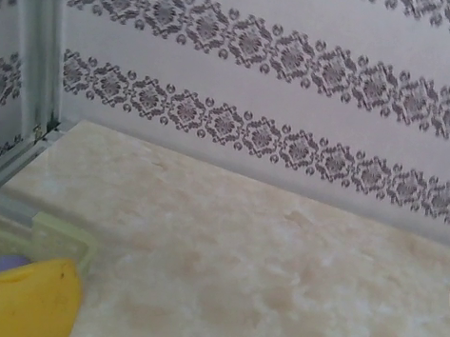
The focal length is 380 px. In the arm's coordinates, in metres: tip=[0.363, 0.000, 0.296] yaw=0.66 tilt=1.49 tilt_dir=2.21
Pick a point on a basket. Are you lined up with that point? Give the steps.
Basket: pixel (30, 231)
Where the gripper would land if it went straight down: below the image
Gap right in the image ≈ -0.145 m
Gap up in the image ≈ 0.181 m
Image right, in the arm's axes = (cos(yaw), sin(yaw)) = (cos(0.66), sin(0.66)) = (0.790, 0.613)
Image up, in the arm's axes = (-sin(yaw), cos(yaw)) = (-0.613, 0.790)
Move = gap right × image right + gap up × image up = -0.145 × (0.790, 0.613) + 0.181 × (-0.613, 0.790) = (-0.226, 0.054) m
Goal = tip + move = (0.363, 0.000) + (-0.226, 0.054) = (0.137, 0.054) m
Distance to move = √((-0.226)² + 0.054²) = 0.232 m
Lined up (within 0.02 m)? 0.232 ≥ 0.02, so no
